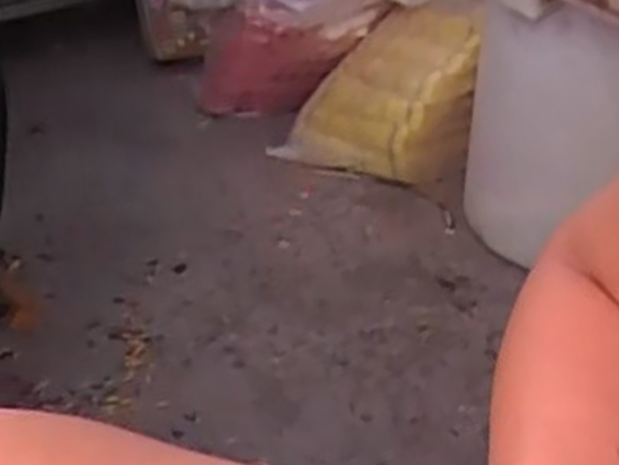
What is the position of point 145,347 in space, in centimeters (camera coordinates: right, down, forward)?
(-20.2, 14.3, 127.8)

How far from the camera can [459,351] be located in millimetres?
1296

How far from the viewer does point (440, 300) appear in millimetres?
1381

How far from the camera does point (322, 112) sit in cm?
158.3

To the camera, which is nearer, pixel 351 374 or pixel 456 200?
pixel 351 374

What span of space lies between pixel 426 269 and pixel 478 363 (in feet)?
0.658

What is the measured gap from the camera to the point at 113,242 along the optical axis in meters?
1.399

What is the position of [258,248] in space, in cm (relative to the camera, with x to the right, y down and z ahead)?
(-7.0, 2.3, 142.1)

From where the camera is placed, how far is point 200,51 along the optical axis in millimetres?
1744

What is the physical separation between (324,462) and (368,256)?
363 mm

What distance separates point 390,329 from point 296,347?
0.422ft

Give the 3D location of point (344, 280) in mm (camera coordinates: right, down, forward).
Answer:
(48, 66, 1397)

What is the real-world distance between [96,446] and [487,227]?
3.616ft

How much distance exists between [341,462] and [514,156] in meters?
0.489

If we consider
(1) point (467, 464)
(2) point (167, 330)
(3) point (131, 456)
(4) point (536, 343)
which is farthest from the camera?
(2) point (167, 330)

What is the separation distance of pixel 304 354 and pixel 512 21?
19.08 inches

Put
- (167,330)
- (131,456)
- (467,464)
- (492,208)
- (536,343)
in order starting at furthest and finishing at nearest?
(492,208)
(167,330)
(467,464)
(131,456)
(536,343)

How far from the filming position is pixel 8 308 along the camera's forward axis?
34.49 inches

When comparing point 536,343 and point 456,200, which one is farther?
point 456,200

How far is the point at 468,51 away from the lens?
1439 millimetres

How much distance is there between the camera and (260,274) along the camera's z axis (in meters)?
1.391

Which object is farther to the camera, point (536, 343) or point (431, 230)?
point (431, 230)

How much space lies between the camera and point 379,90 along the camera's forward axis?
151.0 cm
